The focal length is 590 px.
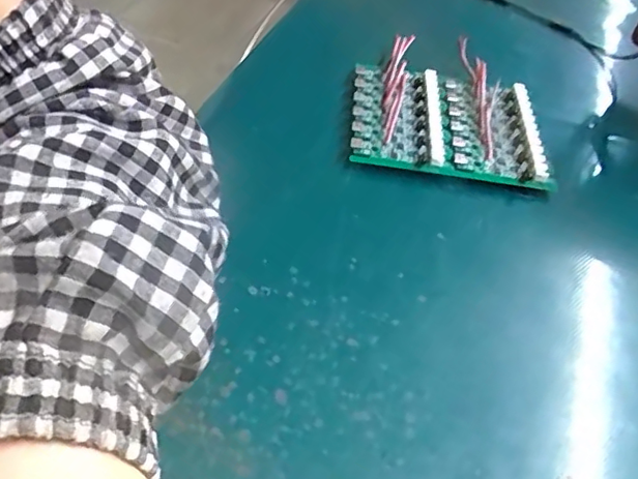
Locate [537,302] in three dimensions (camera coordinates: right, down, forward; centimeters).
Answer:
(11.0, 3.2, 30.3)

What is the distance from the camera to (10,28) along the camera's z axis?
0.235 metres

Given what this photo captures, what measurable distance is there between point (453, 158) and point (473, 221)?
0.146 ft

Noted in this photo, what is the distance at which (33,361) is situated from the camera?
0.158m

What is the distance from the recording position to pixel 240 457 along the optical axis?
237 millimetres

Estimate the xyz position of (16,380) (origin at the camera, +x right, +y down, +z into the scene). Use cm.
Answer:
(-7.9, 3.7, 15.4)

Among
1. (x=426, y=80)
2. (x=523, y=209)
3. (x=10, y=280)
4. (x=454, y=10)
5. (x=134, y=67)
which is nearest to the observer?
(x=10, y=280)

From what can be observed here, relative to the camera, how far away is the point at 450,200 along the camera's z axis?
0.352 m

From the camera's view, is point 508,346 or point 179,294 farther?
point 508,346

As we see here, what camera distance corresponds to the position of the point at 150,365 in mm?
189

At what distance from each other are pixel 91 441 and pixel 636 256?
0.959 ft

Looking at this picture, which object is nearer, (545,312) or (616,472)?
(616,472)

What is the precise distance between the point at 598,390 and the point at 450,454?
0.079m

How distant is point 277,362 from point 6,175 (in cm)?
13.4

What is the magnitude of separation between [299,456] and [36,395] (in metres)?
0.120

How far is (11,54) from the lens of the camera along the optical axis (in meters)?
0.240

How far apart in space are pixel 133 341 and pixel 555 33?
1.455ft

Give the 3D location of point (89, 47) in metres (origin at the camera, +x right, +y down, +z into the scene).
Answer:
(-0.099, -0.083, 0.253)

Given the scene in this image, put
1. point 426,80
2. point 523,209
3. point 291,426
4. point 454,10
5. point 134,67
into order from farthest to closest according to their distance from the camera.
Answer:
1. point 454,10
2. point 426,80
3. point 523,209
4. point 134,67
5. point 291,426

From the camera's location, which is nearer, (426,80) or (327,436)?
(327,436)

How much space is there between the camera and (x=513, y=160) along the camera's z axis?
359 mm

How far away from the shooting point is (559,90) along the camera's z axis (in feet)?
1.471

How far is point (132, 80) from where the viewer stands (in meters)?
0.273
